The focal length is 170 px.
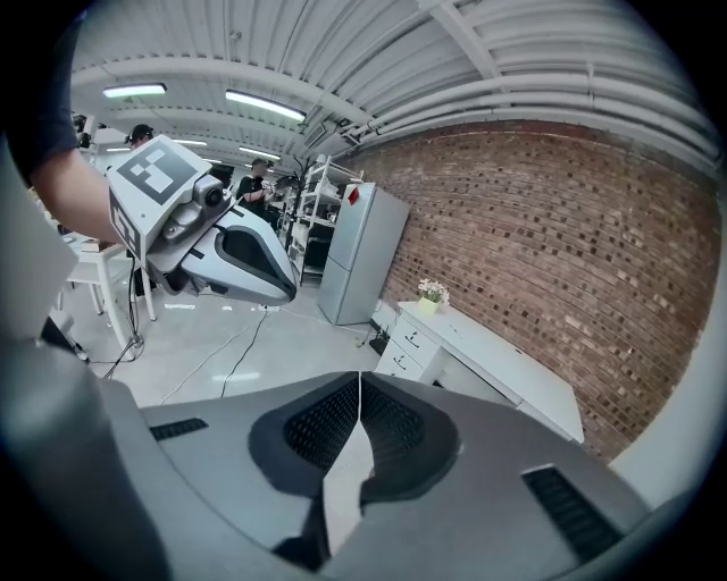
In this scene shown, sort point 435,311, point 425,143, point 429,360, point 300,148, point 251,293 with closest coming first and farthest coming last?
1. point 251,293
2. point 429,360
3. point 435,311
4. point 425,143
5. point 300,148

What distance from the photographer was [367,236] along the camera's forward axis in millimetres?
1654

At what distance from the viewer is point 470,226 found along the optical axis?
1311 millimetres

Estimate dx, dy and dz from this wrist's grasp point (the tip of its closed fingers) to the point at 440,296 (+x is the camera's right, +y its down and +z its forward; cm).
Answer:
(51.9, -0.5, 96.1)

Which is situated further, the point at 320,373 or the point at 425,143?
the point at 425,143

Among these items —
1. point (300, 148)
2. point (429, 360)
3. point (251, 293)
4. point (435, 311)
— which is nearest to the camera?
point (251, 293)

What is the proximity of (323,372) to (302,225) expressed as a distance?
2.535 metres

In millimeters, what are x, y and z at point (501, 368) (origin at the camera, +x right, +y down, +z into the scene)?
(711, 402, 689)

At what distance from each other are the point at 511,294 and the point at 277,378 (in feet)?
6.053

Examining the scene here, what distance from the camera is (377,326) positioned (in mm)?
2180

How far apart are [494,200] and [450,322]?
1.091 m

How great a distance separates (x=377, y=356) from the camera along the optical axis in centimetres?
170.8

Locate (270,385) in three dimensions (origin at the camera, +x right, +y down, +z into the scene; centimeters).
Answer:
(-64.3, 68.0, 104.5)

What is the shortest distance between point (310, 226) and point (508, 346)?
9.033 ft

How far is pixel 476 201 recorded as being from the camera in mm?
1250

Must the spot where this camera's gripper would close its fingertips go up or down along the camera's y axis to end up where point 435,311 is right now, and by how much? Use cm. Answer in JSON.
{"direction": "down", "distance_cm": 10.5}

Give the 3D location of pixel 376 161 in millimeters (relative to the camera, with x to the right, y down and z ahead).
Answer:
(239, -2066, 2402)

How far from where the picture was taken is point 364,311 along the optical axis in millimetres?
2131

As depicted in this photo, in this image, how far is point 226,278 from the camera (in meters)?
0.131

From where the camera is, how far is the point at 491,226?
1167 mm

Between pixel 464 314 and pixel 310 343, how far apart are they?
4.618ft

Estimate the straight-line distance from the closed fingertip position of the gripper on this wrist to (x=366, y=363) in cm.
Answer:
160.9

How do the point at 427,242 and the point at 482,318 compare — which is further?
the point at 427,242

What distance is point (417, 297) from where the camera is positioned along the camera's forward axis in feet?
5.753

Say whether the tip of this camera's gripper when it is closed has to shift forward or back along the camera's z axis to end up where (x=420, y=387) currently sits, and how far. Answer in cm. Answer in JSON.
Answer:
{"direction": "back", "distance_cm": 2.7}

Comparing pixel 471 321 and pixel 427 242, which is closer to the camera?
pixel 471 321

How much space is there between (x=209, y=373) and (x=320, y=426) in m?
1.425
